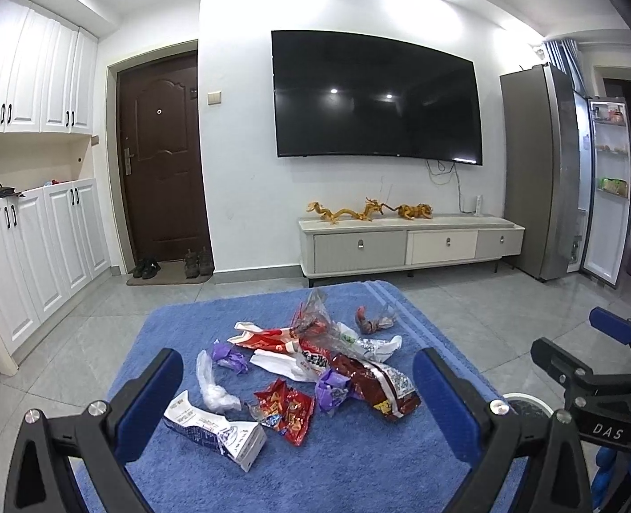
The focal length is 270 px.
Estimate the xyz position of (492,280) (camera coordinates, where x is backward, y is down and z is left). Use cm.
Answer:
(-171.7, 15.9, -131.1)

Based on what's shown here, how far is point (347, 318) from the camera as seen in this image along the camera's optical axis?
528 millimetres

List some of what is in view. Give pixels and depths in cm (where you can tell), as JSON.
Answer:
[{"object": "blue cloth-covered table", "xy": [338, 495], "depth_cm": 19.7}, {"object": "small red snack bag", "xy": [287, 410], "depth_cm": 28.7}, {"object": "dark red wrapper", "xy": [374, 384], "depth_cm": 30.4}, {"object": "dark door", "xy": [162, 157], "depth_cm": 200.6}, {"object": "open fridge", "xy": [605, 188]}, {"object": "white milk carton", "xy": [216, 430], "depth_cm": 25.4}]

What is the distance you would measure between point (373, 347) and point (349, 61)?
170.0 centimetres

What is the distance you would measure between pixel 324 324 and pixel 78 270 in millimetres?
2131

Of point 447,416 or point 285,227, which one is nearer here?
point 447,416

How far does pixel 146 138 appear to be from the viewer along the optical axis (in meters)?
1.922

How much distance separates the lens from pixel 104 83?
4.800 feet

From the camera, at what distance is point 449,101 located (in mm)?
1557

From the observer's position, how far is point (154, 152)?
1.979 metres

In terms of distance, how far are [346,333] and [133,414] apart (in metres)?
0.354

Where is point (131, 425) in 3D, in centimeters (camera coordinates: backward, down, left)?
(-5.7, 5.0, 5.5)

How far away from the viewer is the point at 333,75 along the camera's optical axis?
55.61 inches

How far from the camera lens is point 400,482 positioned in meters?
0.205

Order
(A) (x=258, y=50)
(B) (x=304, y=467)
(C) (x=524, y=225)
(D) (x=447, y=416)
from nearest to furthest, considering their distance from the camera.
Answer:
(D) (x=447, y=416) < (B) (x=304, y=467) < (A) (x=258, y=50) < (C) (x=524, y=225)

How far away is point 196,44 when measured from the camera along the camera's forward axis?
5.336 ft

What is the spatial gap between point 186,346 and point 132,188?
2282 millimetres

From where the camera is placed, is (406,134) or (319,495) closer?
(319,495)
